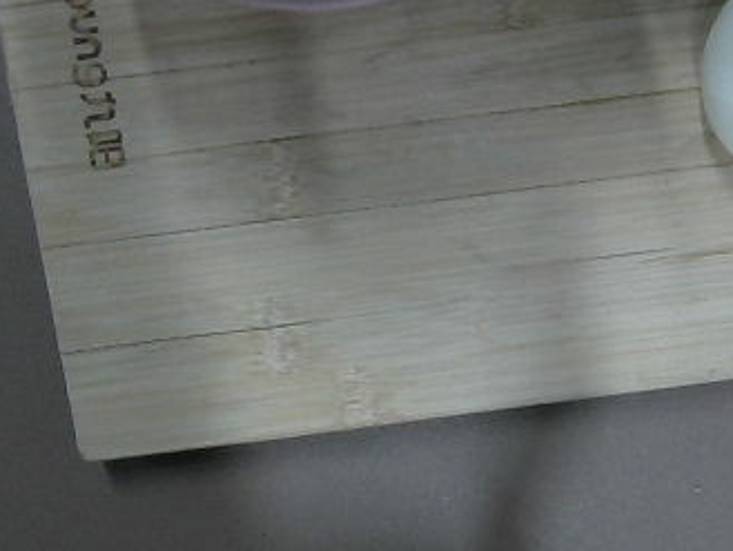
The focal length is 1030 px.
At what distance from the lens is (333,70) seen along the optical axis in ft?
0.983

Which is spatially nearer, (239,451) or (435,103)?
(435,103)

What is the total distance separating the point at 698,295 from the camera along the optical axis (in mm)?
296

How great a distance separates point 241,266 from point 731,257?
0.473 feet

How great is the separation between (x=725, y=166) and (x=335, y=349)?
0.126 meters

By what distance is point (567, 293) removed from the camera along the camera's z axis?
0.300 m

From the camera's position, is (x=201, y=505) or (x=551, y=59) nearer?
(x=551, y=59)

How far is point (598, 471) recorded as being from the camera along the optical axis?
0.316 metres

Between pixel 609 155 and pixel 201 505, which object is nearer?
pixel 609 155

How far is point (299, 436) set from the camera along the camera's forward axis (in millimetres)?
324

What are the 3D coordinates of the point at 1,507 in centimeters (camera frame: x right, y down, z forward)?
(-11.3, 7.3, 33.6)

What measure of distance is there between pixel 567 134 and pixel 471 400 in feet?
0.273

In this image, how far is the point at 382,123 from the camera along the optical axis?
30.0 centimetres

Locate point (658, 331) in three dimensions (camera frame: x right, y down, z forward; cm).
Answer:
(8.7, 1.6, 29.8)

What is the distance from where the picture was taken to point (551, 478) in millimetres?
318

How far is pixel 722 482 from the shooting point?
31.2 centimetres

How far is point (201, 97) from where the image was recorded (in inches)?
11.96

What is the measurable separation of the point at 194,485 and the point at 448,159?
129 mm

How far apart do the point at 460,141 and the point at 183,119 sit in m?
0.079

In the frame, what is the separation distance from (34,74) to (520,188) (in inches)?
5.57

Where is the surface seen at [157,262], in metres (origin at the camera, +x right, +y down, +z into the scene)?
(-0.060, -0.004, 0.310)
